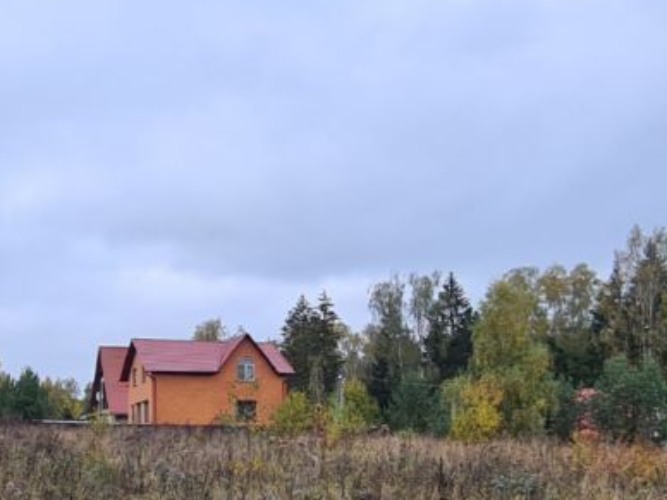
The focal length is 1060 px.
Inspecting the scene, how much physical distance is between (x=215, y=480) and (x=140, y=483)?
706 millimetres

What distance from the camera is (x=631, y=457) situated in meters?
13.9

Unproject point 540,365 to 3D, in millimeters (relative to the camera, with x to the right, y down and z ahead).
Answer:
(7814, 4532, 44102)

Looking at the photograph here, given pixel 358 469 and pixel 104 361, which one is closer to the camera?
pixel 358 469

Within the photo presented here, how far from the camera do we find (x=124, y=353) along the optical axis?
53813 mm

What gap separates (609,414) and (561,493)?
91.6ft

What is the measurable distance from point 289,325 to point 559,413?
2745 centimetres

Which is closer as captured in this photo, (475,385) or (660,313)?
(475,385)

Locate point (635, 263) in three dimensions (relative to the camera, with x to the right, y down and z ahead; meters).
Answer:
(14.58, 0.70, 57.06)

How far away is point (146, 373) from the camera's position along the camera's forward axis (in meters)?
42.4

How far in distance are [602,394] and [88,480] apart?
101ft

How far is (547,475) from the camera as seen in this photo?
39.2 ft

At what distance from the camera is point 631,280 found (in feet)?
188

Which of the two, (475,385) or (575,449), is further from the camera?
(475,385)

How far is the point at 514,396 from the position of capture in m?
38.3

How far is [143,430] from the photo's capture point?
67.1 ft

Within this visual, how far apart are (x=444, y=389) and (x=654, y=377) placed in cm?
709

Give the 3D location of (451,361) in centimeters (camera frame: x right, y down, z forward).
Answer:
(618, 622, 6148)

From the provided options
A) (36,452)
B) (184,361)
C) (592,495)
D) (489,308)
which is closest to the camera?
(592,495)

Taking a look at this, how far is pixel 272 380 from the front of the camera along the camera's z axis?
1735 inches

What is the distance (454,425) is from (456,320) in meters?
38.7

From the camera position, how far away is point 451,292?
213 ft

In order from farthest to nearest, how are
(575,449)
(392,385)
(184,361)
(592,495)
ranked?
(392,385) > (184,361) > (575,449) > (592,495)
